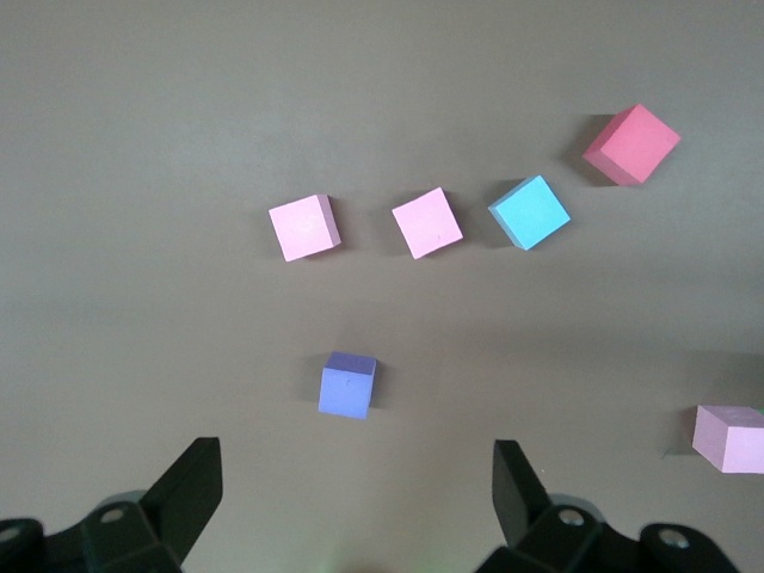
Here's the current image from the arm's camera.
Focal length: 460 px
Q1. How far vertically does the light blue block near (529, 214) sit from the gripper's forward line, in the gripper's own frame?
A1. Up: 117 millimetres.

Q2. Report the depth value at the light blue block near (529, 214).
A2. 509 millimetres.

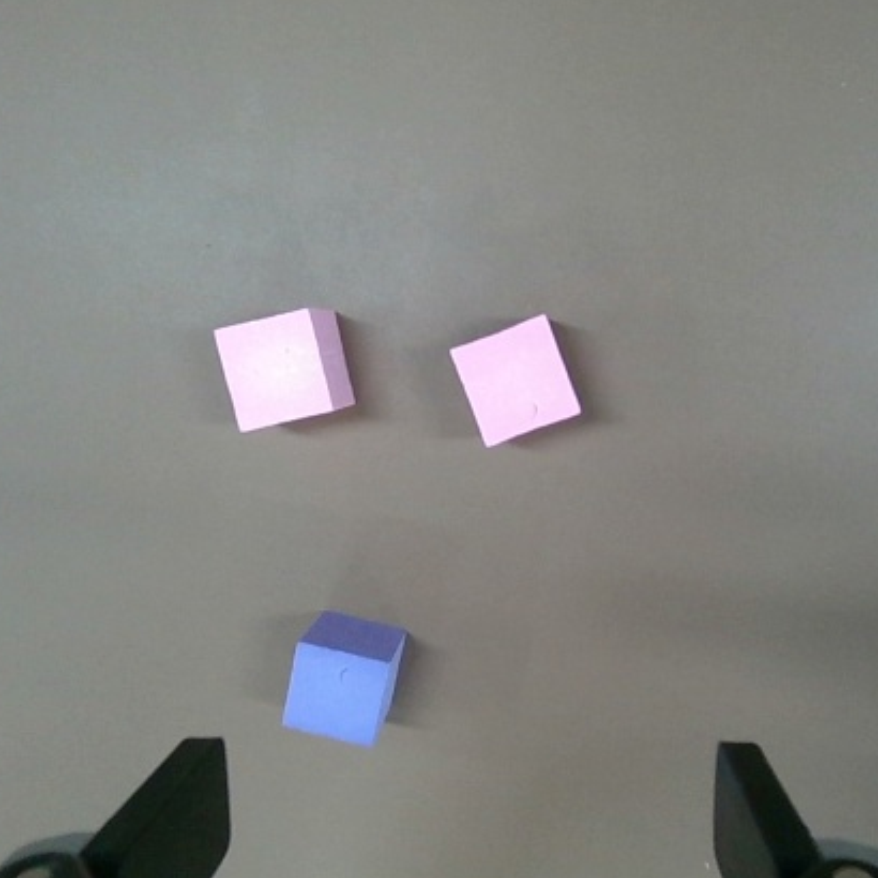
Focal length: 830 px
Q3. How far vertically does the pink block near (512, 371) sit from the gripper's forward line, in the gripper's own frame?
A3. Up: 95 millimetres.

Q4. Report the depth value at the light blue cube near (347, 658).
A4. 523 millimetres.

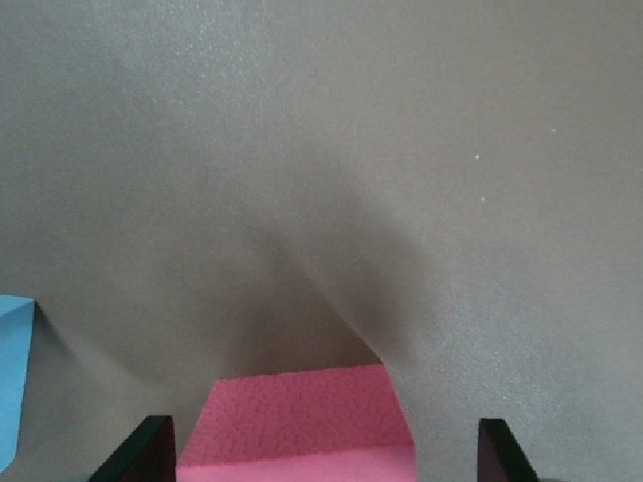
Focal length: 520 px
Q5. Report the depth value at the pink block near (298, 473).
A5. 129 millimetres.

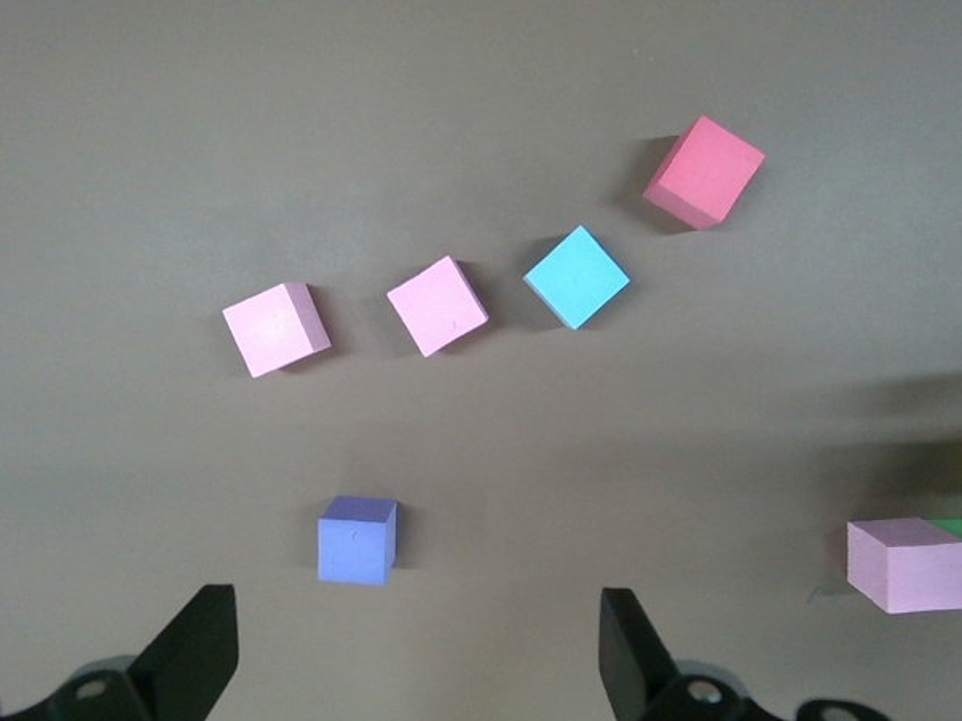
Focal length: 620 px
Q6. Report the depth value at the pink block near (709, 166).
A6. 476 millimetres.

